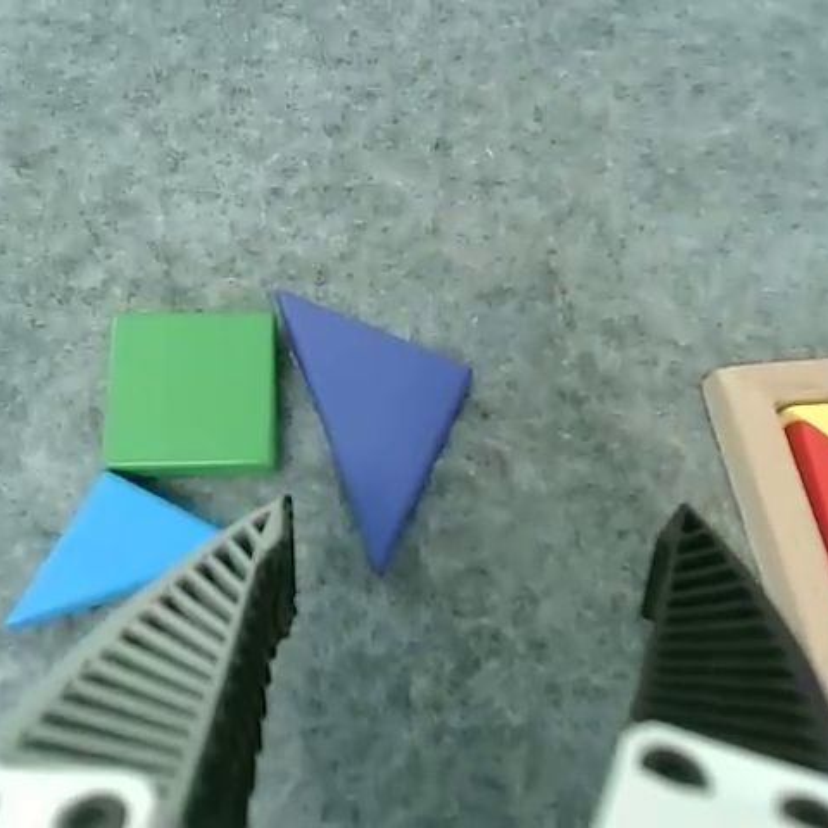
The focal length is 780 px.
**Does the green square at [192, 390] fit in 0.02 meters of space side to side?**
No.

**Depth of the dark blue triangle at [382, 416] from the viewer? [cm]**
16.4 centimeters.

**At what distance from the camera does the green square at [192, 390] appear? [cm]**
About 16.1 centimeters from the camera.

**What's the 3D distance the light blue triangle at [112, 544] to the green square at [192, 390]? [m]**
~0.035 meters

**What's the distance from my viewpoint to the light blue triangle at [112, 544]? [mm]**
148 millimeters from the camera.

